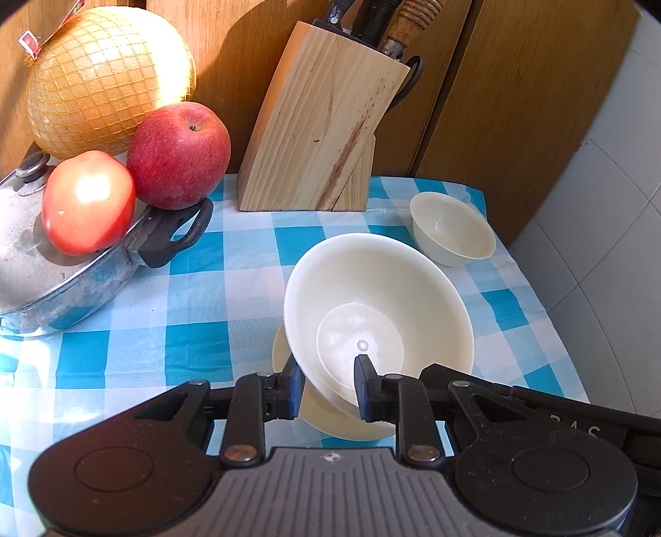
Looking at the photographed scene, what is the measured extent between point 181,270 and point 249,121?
0.195 meters

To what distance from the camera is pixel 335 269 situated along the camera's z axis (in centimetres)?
17.6

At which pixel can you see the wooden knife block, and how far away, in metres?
[316,123], 0.284 metres

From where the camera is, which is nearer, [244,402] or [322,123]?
[244,402]

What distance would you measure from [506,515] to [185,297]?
0.898 feet

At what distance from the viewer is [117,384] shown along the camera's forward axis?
0.623 feet

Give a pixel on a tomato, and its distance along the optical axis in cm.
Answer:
[88, 203], 13.7 cm

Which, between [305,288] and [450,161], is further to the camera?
[450,161]

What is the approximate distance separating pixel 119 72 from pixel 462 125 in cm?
42.5

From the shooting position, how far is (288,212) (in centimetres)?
35.8

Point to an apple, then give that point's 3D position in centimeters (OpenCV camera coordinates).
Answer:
(178, 154), at (-10.1, -7.7, 18.2)

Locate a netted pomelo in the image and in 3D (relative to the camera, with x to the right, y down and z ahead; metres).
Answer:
(107, 77), at (-0.150, -0.133, 0.141)

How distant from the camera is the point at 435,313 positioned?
0.177 m

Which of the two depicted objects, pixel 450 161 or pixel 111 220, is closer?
pixel 111 220

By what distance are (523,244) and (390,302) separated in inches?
24.96

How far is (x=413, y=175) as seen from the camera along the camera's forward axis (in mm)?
460

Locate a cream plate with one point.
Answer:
(329,416)

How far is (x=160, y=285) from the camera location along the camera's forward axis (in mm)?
258

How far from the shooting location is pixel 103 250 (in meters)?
0.172

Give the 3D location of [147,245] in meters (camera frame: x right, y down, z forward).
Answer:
(-0.138, -0.019, 0.206)

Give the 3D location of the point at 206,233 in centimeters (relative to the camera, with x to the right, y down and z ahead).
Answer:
(-13.2, -3.8, 31.2)

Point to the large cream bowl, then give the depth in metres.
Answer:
[379, 299], 0.190 metres

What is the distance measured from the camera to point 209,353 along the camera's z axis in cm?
22.8
